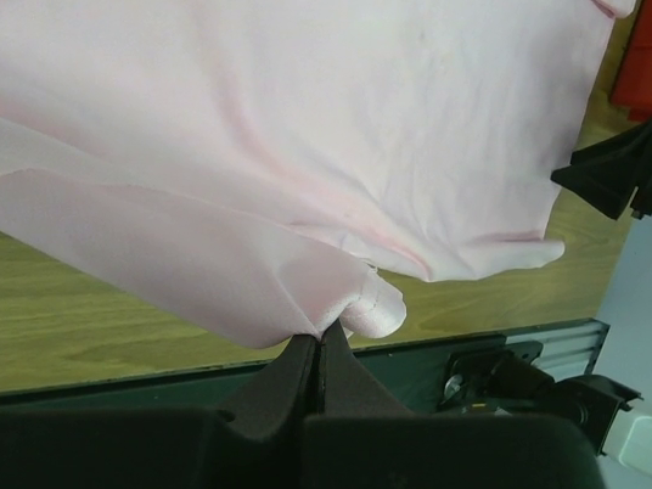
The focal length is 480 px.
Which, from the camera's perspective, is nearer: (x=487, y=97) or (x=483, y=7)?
(x=483, y=7)

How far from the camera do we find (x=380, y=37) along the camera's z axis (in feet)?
1.039

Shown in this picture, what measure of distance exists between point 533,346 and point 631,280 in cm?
25.3

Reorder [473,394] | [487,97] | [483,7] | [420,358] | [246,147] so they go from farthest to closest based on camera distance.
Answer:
1. [473,394]
2. [420,358]
3. [487,97]
4. [483,7]
5. [246,147]

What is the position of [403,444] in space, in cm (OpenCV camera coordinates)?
(0.5, 1.4, 3.1)

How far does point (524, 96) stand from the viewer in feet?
1.414

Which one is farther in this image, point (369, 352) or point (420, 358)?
point (420, 358)

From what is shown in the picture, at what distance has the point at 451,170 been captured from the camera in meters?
0.397

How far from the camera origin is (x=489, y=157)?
1.387ft

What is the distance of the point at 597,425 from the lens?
1.434 ft

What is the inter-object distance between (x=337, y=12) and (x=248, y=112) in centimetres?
8.4

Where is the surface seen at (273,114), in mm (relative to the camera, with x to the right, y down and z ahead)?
(-31, -76, 285)

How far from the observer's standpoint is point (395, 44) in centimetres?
32.6

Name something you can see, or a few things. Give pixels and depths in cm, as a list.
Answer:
- pink cloth [349, 304]: 15.2 cm

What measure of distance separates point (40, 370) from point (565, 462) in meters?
0.287

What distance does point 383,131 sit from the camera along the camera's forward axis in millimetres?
341

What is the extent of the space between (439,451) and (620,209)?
50.6 cm

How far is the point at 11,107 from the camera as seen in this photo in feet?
0.698
